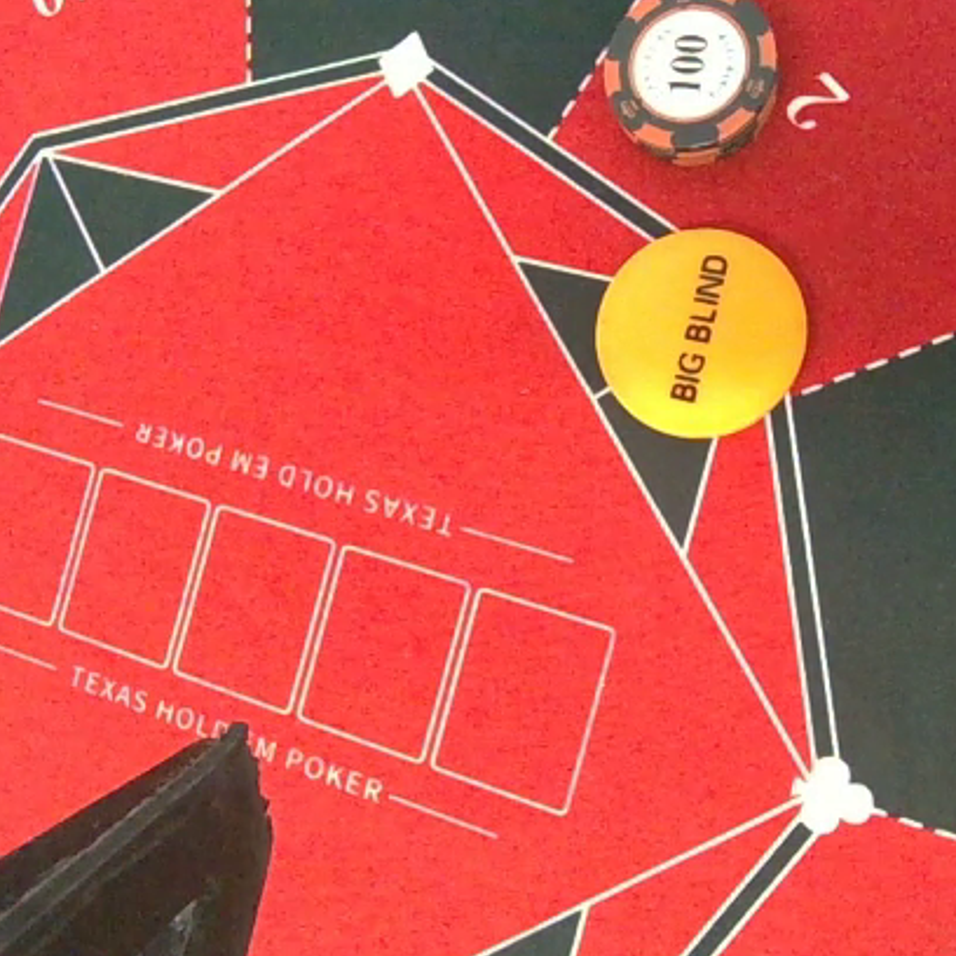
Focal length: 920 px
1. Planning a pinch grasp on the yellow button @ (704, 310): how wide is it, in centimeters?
around 4.8 cm
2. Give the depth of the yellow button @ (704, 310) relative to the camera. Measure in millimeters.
around 211 mm
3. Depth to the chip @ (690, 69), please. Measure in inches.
around 8.2 in
